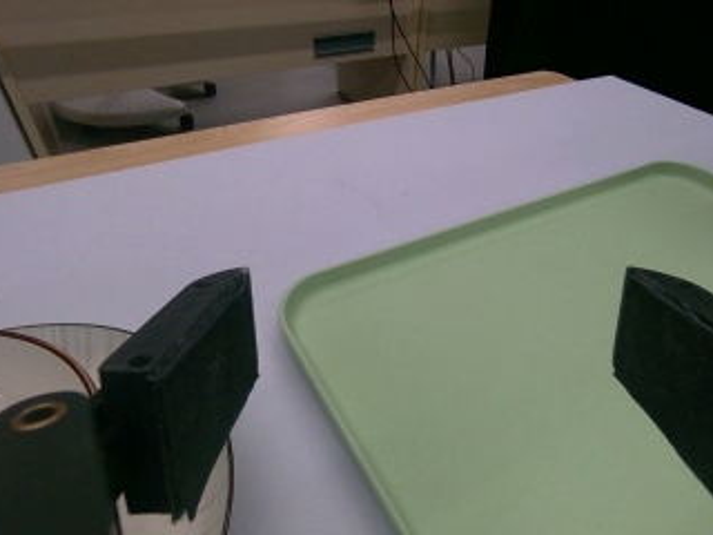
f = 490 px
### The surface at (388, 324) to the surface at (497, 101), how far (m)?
0.369 m

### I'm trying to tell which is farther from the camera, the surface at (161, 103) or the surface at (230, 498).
the surface at (161, 103)

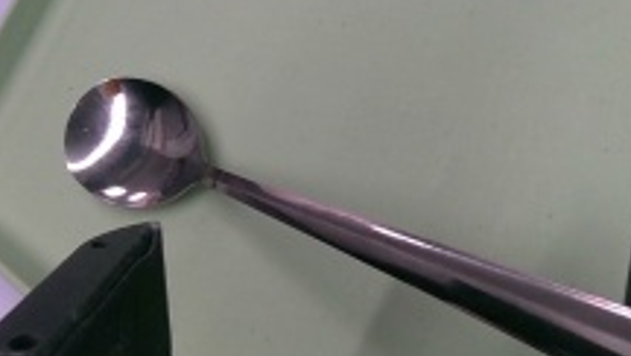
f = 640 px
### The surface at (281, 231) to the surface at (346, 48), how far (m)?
0.049 m

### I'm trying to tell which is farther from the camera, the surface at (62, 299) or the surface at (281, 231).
the surface at (281, 231)

